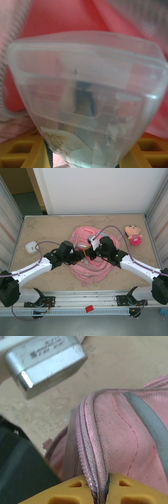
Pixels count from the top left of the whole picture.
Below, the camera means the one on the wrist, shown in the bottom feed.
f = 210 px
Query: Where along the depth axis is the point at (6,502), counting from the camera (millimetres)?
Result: around 93 millimetres
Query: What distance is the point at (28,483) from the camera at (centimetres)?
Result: around 9.6 centimetres
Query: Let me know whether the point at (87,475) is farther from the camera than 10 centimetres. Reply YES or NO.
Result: NO
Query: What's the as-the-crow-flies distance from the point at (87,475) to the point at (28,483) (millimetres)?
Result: around 31 millimetres
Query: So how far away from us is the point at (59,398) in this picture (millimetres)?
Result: around 415 millimetres
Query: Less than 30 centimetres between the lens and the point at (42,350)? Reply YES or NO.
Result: YES
